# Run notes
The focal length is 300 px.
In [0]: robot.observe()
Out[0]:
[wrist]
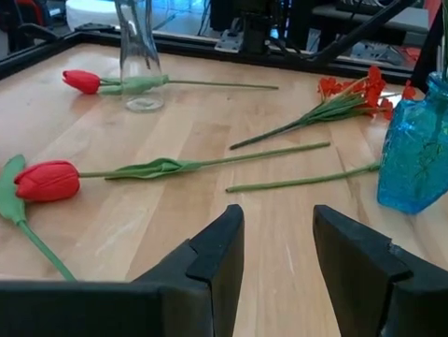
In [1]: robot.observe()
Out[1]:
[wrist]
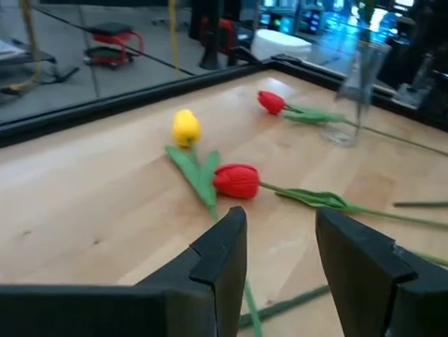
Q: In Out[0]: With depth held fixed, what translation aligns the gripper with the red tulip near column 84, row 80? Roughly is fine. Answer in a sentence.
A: Correction is 0.25m left and 0.03m up.
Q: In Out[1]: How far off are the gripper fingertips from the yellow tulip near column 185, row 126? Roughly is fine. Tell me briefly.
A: Something like 0.27m.
